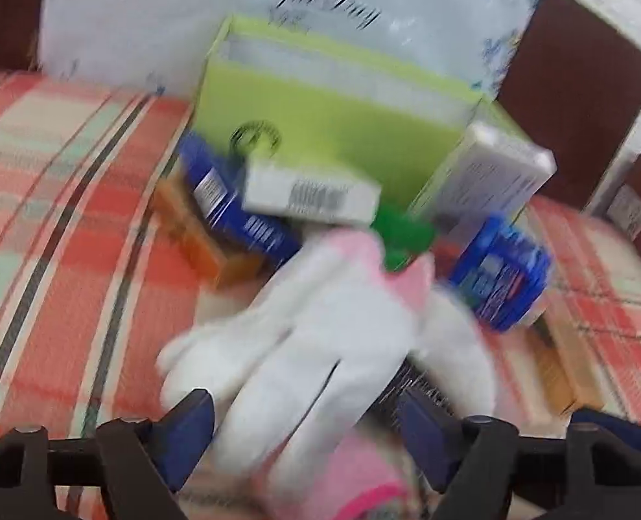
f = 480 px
[request] How much farther from the camera is the open green box at (x=334, y=121) than pixel (x=337, y=211)?
(1) 9 cm (2) 2 cm (3) 4 cm (4) 1 cm
[reply] (1)
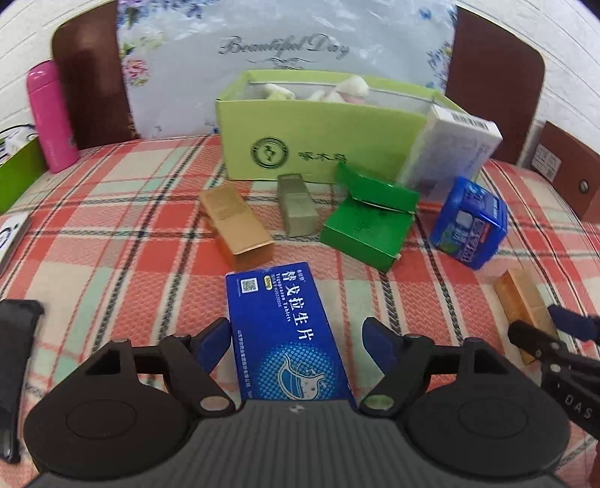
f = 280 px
[request] How much farther from the camera is the plaid tablecloth at (x=124, y=240) than pixel (x=183, y=392)?
(1) 4 cm (2) 8 cm (3) 15 cm
[reply] (3)
